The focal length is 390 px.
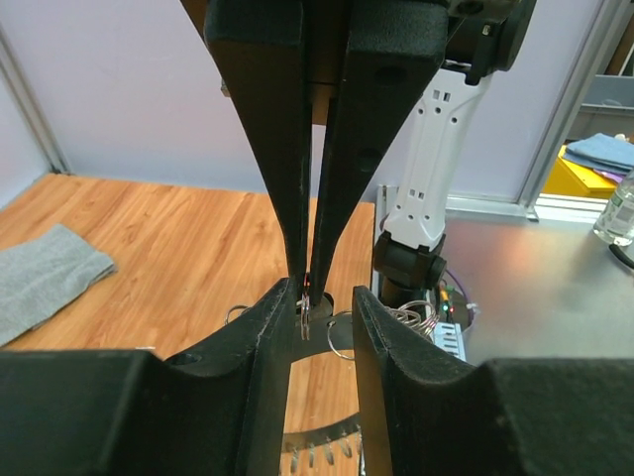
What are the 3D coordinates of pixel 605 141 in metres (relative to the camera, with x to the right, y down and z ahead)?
(0.873, -0.309, 1.180)

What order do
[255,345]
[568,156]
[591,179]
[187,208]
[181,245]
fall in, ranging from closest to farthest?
[255,345] → [181,245] → [187,208] → [591,179] → [568,156]

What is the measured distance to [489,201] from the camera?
77.9 cm

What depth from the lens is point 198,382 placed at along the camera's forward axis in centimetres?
4.5

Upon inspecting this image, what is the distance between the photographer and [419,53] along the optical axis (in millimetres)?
81

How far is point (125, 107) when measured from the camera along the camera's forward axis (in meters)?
0.77

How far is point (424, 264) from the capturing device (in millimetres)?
463

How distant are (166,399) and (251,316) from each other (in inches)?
2.49

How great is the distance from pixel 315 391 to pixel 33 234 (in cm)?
58.5

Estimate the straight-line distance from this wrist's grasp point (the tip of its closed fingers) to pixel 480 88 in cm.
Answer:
29.9

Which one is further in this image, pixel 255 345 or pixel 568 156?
pixel 568 156

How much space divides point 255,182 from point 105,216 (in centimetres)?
30.2

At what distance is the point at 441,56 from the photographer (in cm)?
8.1

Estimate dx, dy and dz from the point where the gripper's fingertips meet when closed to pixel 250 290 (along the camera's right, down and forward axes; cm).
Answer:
(-11.2, 5.6, 44.9)

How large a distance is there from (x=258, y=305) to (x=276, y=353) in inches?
0.73

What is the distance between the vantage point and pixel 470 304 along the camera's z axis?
57.8 centimetres

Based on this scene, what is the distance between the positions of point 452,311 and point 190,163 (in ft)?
2.01

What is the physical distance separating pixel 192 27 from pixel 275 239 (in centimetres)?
39.1

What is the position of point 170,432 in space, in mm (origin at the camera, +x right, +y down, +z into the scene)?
(-16, 20, 41)

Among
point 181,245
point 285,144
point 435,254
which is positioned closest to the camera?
point 285,144

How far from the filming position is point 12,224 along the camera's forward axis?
70.2 cm

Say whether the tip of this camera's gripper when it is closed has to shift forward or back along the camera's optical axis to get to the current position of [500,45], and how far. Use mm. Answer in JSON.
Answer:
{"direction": "forward", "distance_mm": 176}

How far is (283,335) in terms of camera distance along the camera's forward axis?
0.11m

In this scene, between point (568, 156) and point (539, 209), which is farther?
point (568, 156)

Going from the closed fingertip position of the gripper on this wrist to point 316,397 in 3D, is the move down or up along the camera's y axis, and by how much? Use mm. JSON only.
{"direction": "down", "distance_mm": 172}

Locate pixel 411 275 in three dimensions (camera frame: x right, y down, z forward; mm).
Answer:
(108, 41, 473)
